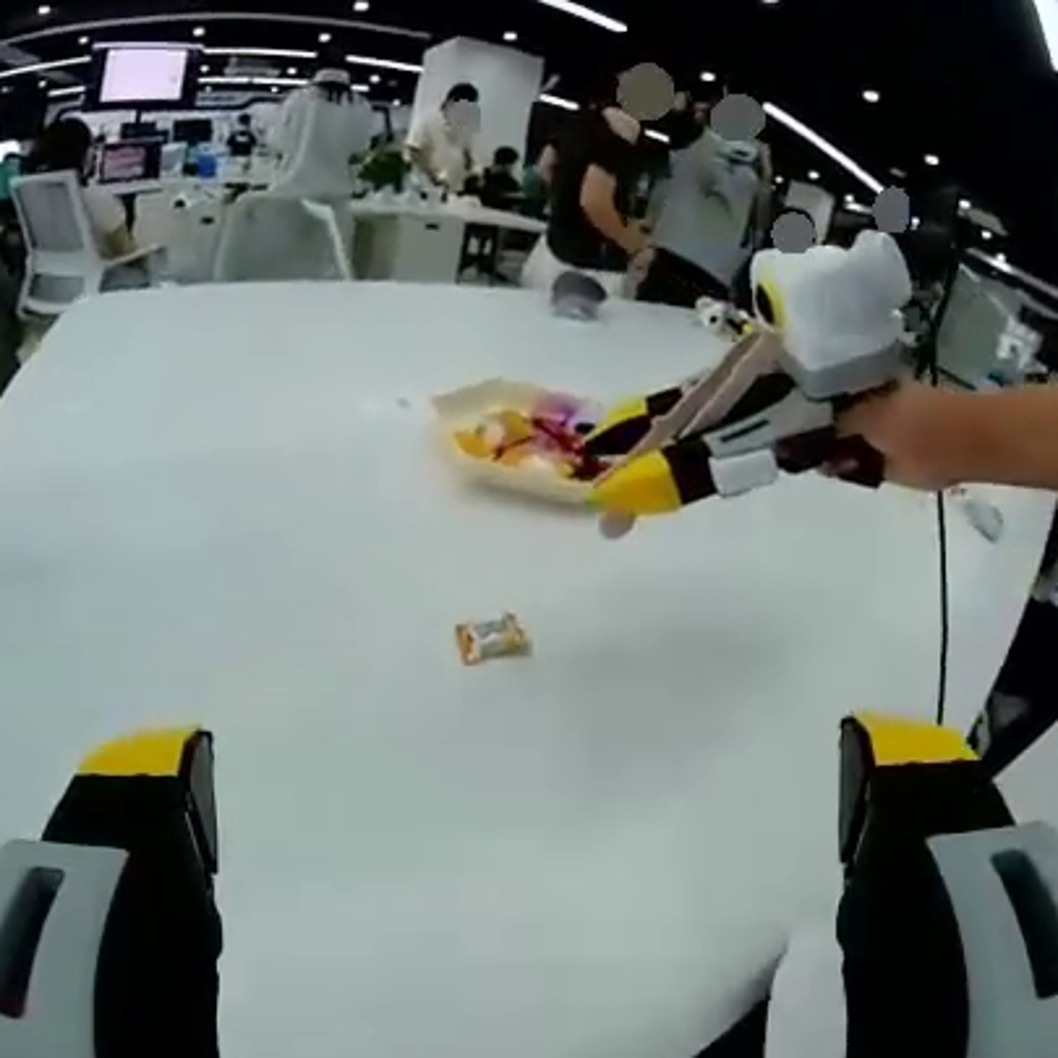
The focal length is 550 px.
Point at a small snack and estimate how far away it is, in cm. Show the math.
Position in the image: (497, 638)
Edge pixels: (458, 645), (524, 632)
Size in pixels = √((524 − 458)² + (645 − 632)²) = 67 px
Real size ≈ 4.1 cm
Distance from the camera = focal length × real size ÷ size in pixels = 550 × 4.1 ÷ 67 = 33.7 cm
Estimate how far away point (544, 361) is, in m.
0.813
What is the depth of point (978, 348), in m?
4.024
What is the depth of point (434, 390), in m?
0.644
